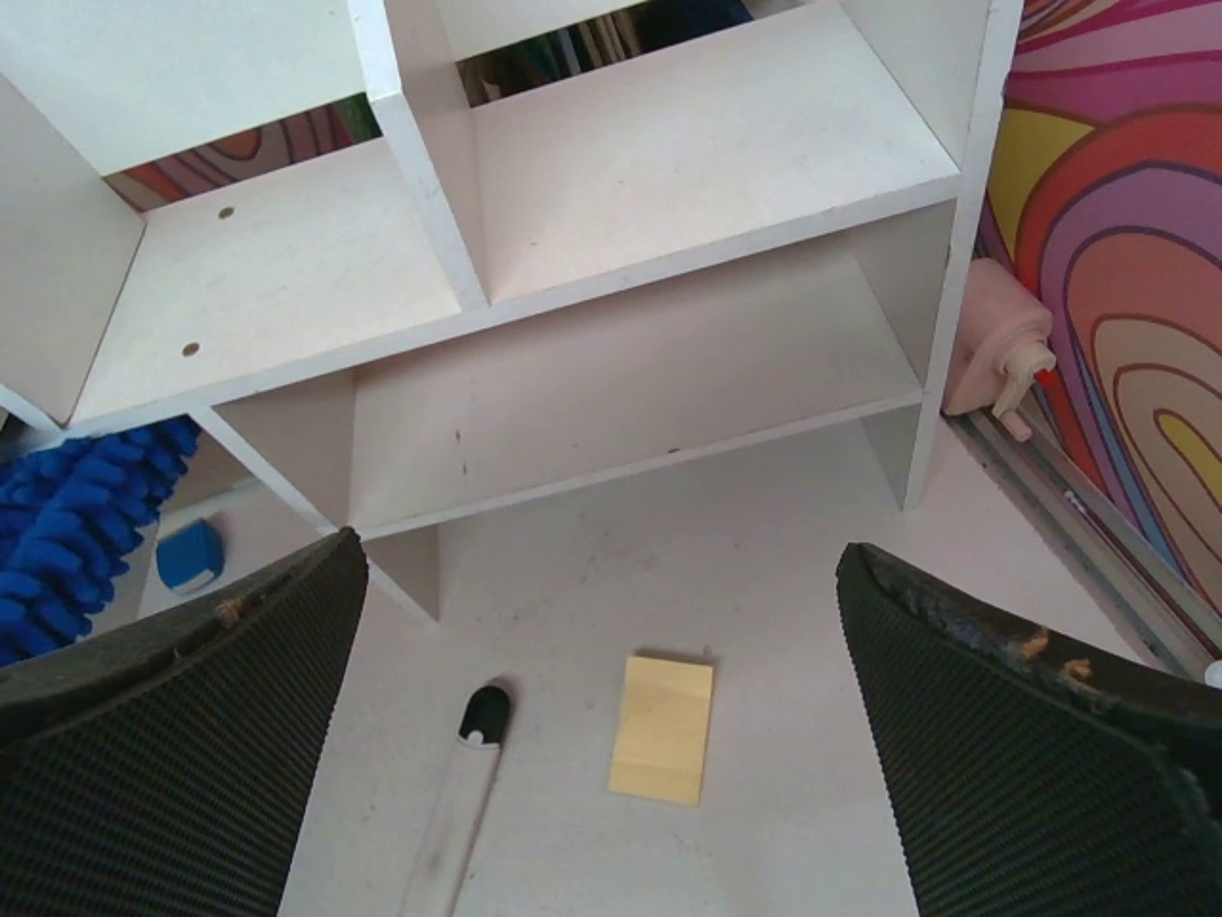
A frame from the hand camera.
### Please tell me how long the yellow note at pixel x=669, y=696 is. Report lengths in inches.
about 2.9in

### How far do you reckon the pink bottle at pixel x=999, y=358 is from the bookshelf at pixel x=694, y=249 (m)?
about 0.275m

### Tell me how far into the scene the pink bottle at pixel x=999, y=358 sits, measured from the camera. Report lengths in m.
about 0.463m

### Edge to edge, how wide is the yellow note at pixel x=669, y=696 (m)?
about 0.049m

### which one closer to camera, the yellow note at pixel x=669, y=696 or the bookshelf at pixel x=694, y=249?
the bookshelf

